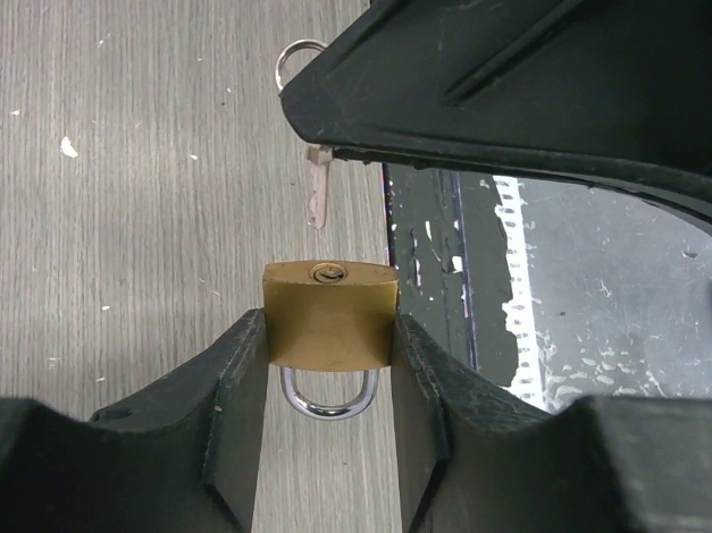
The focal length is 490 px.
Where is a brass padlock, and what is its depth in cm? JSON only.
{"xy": [329, 299], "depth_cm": 13.1}
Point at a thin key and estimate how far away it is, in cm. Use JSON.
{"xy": [319, 153], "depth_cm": 11.2}
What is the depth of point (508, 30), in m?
0.089
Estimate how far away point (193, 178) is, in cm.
27.5
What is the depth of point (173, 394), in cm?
8.4
